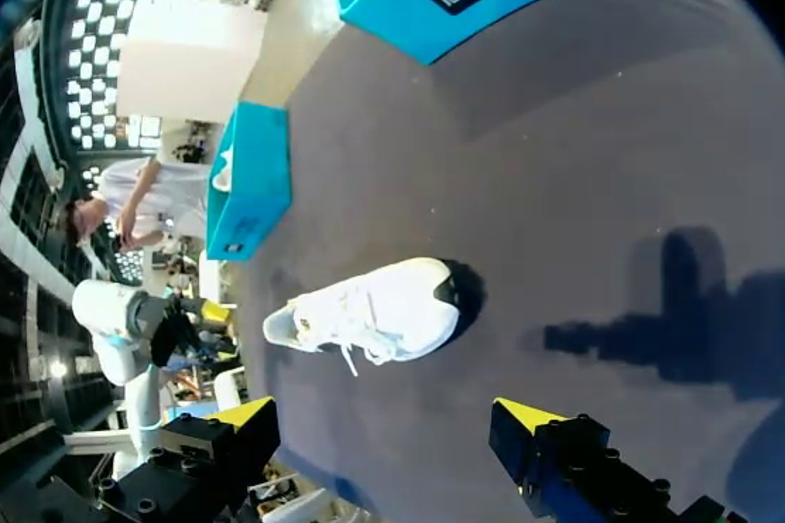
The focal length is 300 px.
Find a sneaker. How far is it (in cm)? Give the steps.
Location: (374, 314)
Opposite edges: (358, 276), (387, 362)
Span in the image = sqrt((387 - 358)**2 + (362 - 276)**2) = 91 px
Actual span ~ 9.5 cm
Depth = focal length * actual span / span in the image = 300 * 9.5 / 91 = 31.3 cm
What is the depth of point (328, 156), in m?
0.48
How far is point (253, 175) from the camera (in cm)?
54.4
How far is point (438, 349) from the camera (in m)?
0.33
